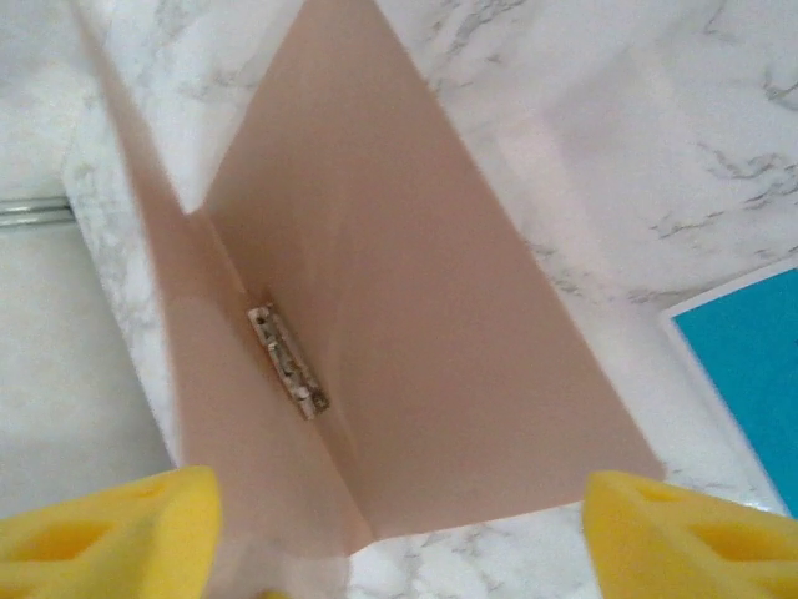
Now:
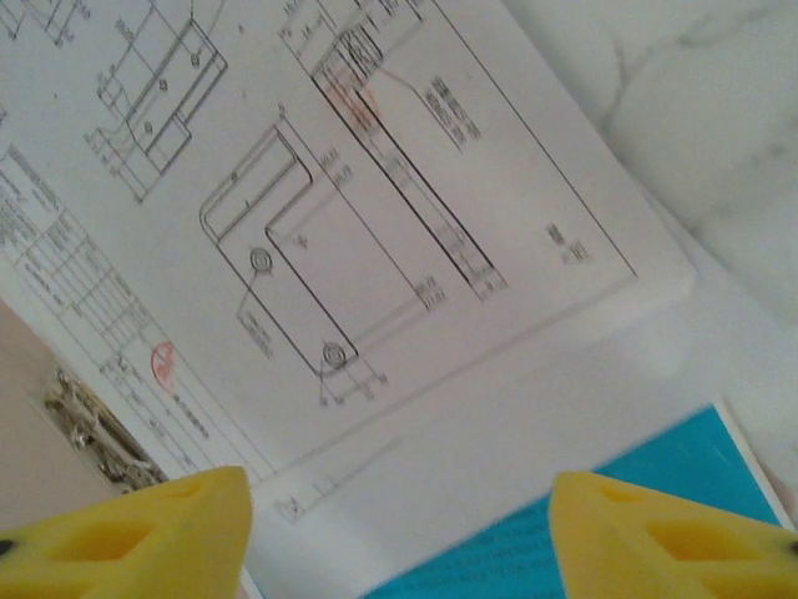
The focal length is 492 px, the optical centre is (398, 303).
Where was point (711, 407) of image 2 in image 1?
out of view
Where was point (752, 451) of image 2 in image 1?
out of view
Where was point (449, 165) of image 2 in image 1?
out of view
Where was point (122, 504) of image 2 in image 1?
on the gripper
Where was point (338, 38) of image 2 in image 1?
out of view
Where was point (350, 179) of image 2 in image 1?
out of view
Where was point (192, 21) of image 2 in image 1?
out of view
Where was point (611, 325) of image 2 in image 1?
out of view
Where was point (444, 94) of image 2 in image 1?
out of view
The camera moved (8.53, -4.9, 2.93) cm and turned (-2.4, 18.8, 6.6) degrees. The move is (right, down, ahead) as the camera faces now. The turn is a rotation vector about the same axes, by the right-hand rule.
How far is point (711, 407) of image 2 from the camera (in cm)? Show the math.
In image 1: out of view, so can't triangulate
Estimated depth ≈ 13.0 cm
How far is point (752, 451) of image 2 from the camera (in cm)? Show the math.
In image 1: out of view, so can't triangulate
Estimated depth ≈ 13.0 cm
